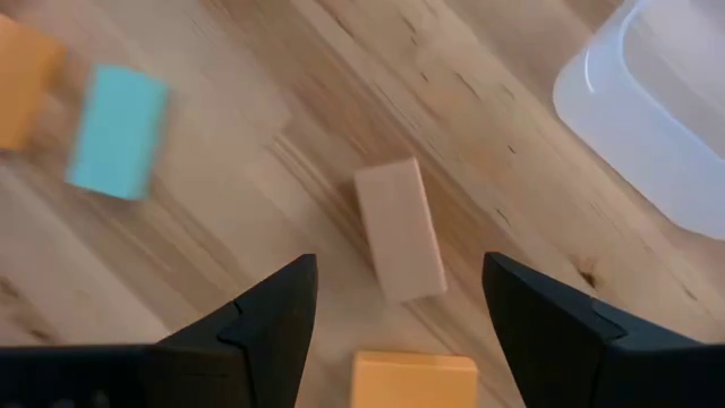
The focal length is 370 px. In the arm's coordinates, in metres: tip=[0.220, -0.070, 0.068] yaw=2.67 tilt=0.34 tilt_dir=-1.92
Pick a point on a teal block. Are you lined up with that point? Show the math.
Teal block: pixel (117, 132)
Spot straight below the gripper: (398, 241)
Offset right in the picture ≈ -0.138 m
Offset up in the picture ≈ 0.053 m
Picture right, in the arm's axes = (cos(yaw), sin(yaw)) = (cos(2.67), sin(2.67)) = (-0.891, 0.454)
Picture up, in the arm's axes = (-sin(yaw), cos(yaw)) = (-0.454, -0.891)
Move = offset right × picture right + offset up × picture up = -0.138 × (-0.891, 0.454) + 0.053 × (-0.454, -0.891) = (0.099, -0.110) m
New position = tip + move = (0.220, -0.070) + (0.099, -0.110) = (0.319, -0.180) m
Length of the move = √(0.099² + (-0.110)²) = 0.148 m
Lined up (within 0.02 m)? 0.148 ≥ 0.02, so no
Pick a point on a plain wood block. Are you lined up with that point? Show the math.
Plain wood block: pixel (399, 230)
Spot straight below the gripper: (398, 241)
Offset right in the picture ≈ 0.000 m
Offset up in the picture ≈ 0.006 m
Picture right, in the arm's axes = (cos(yaw), sin(yaw)) = (cos(2.67), sin(2.67)) = (-0.891, 0.454)
Picture up, in the arm's axes = (-sin(yaw), cos(yaw)) = (-0.454, -0.891)
Move = offset right × picture right + offset up × picture up = 0.000 × (-0.891, 0.454) + 0.006 × (-0.454, -0.891) = (-0.003, -0.005) m
New position = tip + move = (0.220, -0.070) + (-0.003, -0.005) = (0.217, -0.075) m
Length of the move = √((-0.003)² + (-0.005)²) = 0.006 m
Lined up (within 0.02 m)? 0.006 < 0.02, so yes
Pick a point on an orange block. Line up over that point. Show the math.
Orange block: pixel (416, 381)
Spot straight below the gripper: (398, 241)
Offset right in the picture ≈ 0.010 m
Offset up in the picture ≈ -0.072 m
Picture right, in the arm's axes = (cos(yaw), sin(yaw)) = (cos(2.67), sin(2.67)) = (-0.891, 0.454)
Picture up, in the arm's axes = (-sin(yaw), cos(yaw)) = (-0.454, -0.891)
Move = offset right × picture right + offset up × picture up = 0.010 × (-0.891, 0.454) + (-0.072) × (-0.454, -0.891) = (0.024, 0.069) m
New position = tip + move = (0.220, -0.070) + (0.024, 0.069) = (0.244, -0.001) m
Length of the move = √(0.024² + 0.069²) = 0.073 m
Lined up before moving (within 0.02 m)? 0.073 ≥ 0.02, so no
